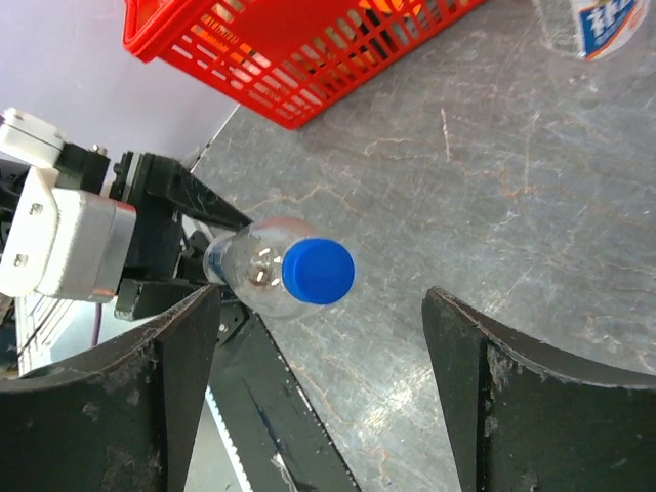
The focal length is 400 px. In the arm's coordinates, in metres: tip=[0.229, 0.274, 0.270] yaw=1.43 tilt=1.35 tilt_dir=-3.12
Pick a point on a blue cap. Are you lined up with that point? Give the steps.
Blue cap: pixel (318, 265)
Going straight down, the gripper lands at: (492, 364)
Gap right in the picture ≈ -0.013 m
Gap up in the picture ≈ 0.019 m
Picture right, in the arm's axes = (cos(yaw), sin(yaw)) = (cos(1.43), sin(1.43)) = (0.140, 0.990)
Picture up, in the arm's axes = (-sin(yaw), cos(yaw)) = (-0.990, 0.140)
Move = gap right × picture right + gap up × picture up = -0.013 × (0.140, 0.990) + 0.019 × (-0.990, 0.140) = (-0.021, -0.010) m
Goal = tip + move = (0.229, 0.274) + (-0.021, -0.010) = (0.208, 0.264) m
Length of the move = √((-0.021)² + (-0.010)²) = 0.023 m
Lined up (within 0.02 m)? 0.023 ≥ 0.02, so no
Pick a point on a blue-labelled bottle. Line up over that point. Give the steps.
Blue-labelled bottle: pixel (285, 271)
Going straight down, the gripper lands at: (492, 364)
Gap right in the picture ≈ -0.028 m
Gap up in the picture ≈ 0.019 m
Picture right, in the arm's axes = (cos(yaw), sin(yaw)) = (cos(1.43), sin(1.43)) = (0.140, 0.990)
Picture up, in the arm's axes = (-sin(yaw), cos(yaw)) = (-0.990, 0.140)
Move = gap right × picture right + gap up × picture up = -0.028 × (0.140, 0.990) + 0.019 × (-0.990, 0.140) = (-0.023, -0.025) m
Goal = tip + move = (0.229, 0.274) + (-0.023, -0.025) = (0.206, 0.249) m
Length of the move = √((-0.023)² + (-0.025)²) = 0.034 m
Lined up already (within 0.02 m)? 0.034 ≥ 0.02, so no
